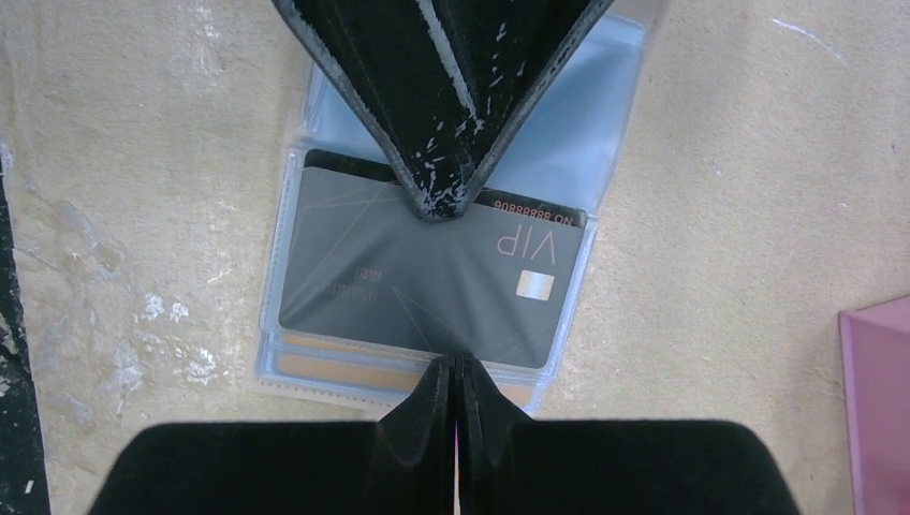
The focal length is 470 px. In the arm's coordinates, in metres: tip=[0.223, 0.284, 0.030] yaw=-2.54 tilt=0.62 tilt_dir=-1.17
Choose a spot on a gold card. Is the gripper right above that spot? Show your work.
Gold card: pixel (345, 372)
Spot straight below the gripper: (445, 352)
Gap right in the picture ≈ -0.035 m
Gap up in the picture ≈ -0.001 m
Picture right, in the arm's axes = (cos(yaw), sin(yaw)) = (cos(-2.54), sin(-2.54)) = (-0.824, -0.566)
Picture up, in the arm's axes = (-sin(yaw), cos(yaw)) = (0.566, -0.824)
Move = gap right × picture right + gap up × picture up = -0.035 × (-0.824, -0.566) + (-0.001) × (0.566, -0.824) = (0.028, 0.021) m
Goal = tip + move = (0.223, 0.284) + (0.028, 0.021) = (0.251, 0.305) m
Distance to move = √(0.028² + 0.021²) = 0.035 m
Lined up (within 0.02 m)? 0.035 ≥ 0.02, so no
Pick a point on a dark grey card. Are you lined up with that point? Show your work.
Dark grey card: pixel (429, 291)
Spot straight below the gripper: (445, 352)
Gap right in the picture ≈ -0.008 m
Gap up in the picture ≈ 0.027 m
Picture right, in the arm's axes = (cos(yaw), sin(yaw)) = (cos(-2.54), sin(-2.54)) = (-0.824, -0.566)
Picture up, in the arm's axes = (-sin(yaw), cos(yaw)) = (0.566, -0.824)
Move = gap right × picture right + gap up × picture up = -0.008 × (-0.824, -0.566) + 0.027 × (0.566, -0.824) = (0.022, -0.018) m
Goal = tip + move = (0.223, 0.284) + (0.022, -0.018) = (0.245, 0.266) m
Distance to move = √(0.022² + (-0.018)²) = 0.028 m
Lined up (within 0.02 m)? 0.028 ≥ 0.02, so no
